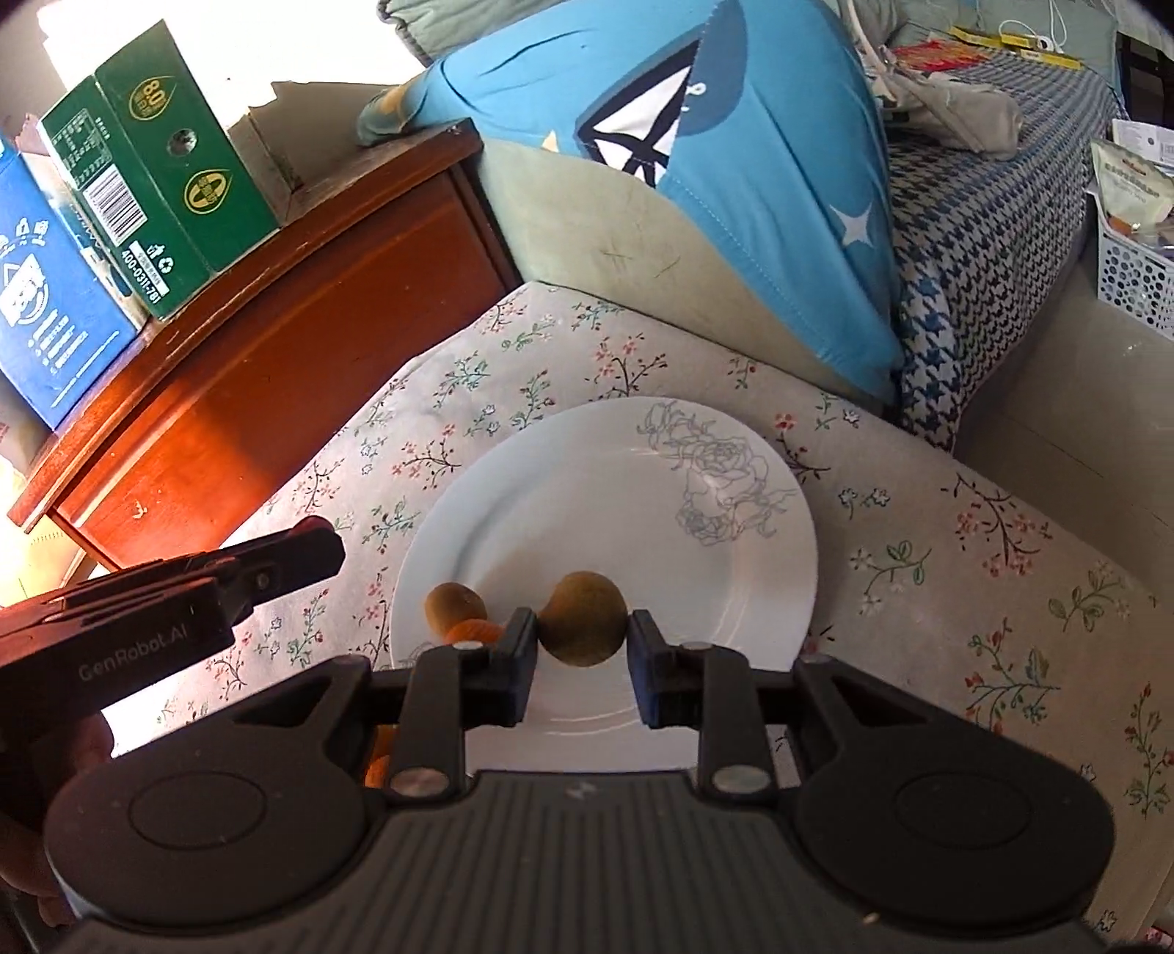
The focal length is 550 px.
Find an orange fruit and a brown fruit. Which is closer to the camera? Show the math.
Orange fruit: pixel (475, 627), depth ≈ 22.0 cm
Brown fruit: pixel (585, 614), depth ≈ 13.7 cm
Compare the depths: 13.7 < 22.0
Answer: brown fruit
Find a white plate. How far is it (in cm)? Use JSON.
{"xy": [658, 494], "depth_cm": 26.2}
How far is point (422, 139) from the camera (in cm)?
35.1
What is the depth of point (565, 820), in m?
0.051
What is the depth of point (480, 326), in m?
0.432
